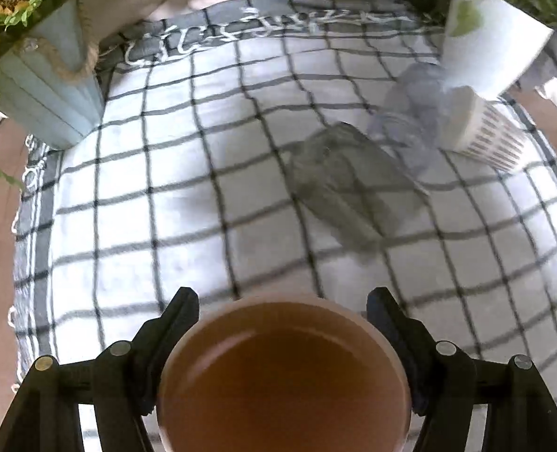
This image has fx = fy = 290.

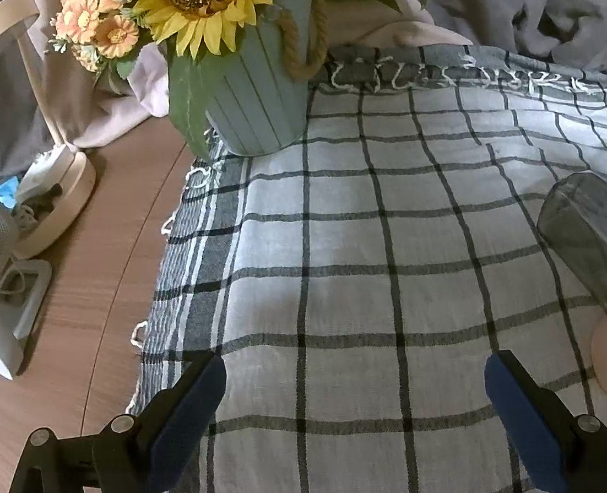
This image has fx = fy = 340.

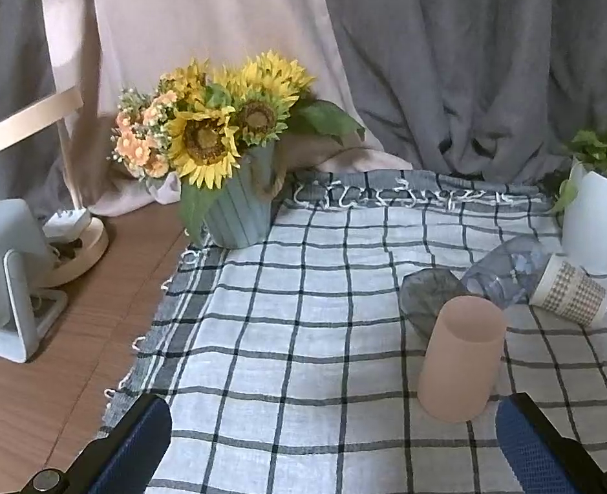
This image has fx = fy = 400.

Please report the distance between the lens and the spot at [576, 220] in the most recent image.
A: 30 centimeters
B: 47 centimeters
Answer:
B: 47 centimeters
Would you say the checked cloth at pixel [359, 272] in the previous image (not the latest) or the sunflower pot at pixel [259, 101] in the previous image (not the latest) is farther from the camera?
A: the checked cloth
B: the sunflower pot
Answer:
B: the sunflower pot
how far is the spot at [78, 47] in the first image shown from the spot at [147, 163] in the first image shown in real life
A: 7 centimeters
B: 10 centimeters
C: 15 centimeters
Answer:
C: 15 centimeters
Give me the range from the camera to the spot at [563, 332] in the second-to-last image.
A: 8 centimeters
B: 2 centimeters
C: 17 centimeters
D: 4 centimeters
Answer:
C: 17 centimeters
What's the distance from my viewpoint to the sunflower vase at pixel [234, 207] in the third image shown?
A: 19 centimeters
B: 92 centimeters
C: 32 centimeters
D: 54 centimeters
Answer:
D: 54 centimeters
